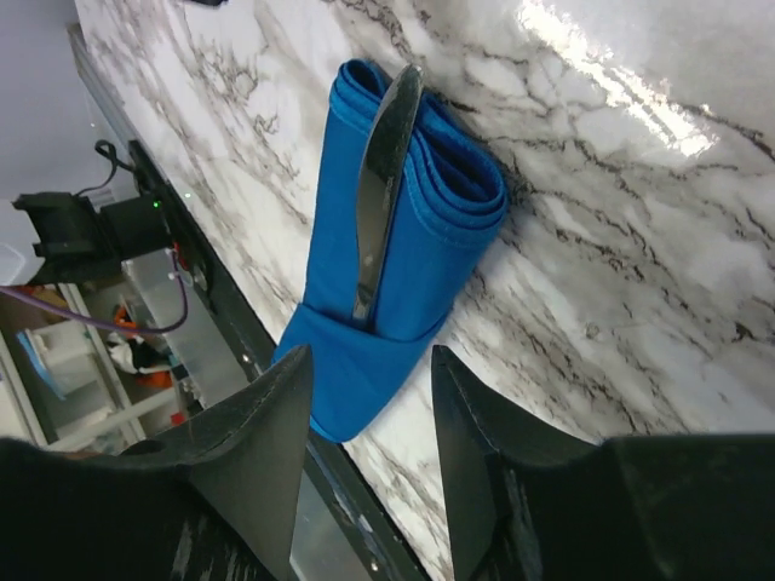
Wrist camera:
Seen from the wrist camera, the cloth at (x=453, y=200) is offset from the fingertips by 26 millimetres right.
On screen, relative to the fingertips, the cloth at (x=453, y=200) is higher.
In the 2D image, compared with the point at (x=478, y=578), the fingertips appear higher.
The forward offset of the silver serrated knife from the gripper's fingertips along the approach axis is 73 millimetres.
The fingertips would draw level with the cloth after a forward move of 38 millimetres.
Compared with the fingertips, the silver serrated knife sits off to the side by 3 millimetres right.
